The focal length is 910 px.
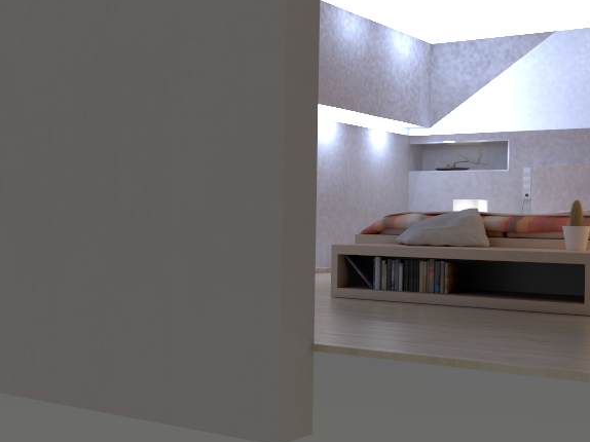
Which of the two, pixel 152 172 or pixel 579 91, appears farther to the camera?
pixel 579 91

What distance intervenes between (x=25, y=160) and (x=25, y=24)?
0.58 m

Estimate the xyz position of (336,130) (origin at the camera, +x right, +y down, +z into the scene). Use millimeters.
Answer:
(361, -791, 7921)

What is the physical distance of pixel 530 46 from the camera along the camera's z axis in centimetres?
842

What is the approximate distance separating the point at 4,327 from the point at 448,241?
8.45 ft

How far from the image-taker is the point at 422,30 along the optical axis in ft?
28.9

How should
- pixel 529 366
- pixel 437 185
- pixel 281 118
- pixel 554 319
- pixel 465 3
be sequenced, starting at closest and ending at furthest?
pixel 529 366 → pixel 281 118 → pixel 554 319 → pixel 465 3 → pixel 437 185

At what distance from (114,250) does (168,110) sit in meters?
0.59

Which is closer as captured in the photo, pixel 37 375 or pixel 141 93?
pixel 141 93

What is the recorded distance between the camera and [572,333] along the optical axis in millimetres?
3741

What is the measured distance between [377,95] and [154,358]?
16.7 feet

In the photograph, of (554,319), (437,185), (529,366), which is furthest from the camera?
(437,185)

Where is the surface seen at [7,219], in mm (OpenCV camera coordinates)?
(-1238, -7, 3906)

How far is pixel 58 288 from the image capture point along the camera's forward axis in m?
3.73

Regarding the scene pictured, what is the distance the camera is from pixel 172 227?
3.39 metres

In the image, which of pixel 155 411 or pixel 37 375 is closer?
pixel 155 411

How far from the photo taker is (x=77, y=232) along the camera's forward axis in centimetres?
367

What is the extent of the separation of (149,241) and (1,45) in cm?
122

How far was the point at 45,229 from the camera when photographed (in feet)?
12.4

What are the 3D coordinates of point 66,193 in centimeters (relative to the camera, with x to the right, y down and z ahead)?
(-93, -11, 371)

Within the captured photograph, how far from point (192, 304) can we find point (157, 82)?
0.85 meters

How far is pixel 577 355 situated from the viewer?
312 centimetres

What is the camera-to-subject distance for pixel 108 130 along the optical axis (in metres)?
3.58
